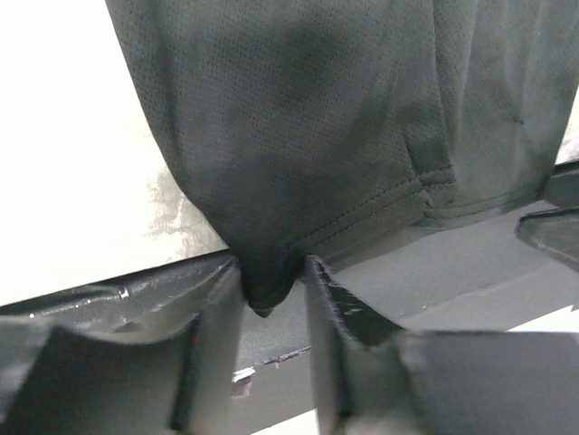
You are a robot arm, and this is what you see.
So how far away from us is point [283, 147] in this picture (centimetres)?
13.0 centimetres.
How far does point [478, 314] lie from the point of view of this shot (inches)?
9.0 inches.
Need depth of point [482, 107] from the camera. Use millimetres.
158 millimetres.
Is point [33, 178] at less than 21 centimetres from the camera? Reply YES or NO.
YES.
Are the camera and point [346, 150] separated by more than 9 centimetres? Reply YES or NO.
YES.
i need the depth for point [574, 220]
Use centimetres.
14.5 centimetres.
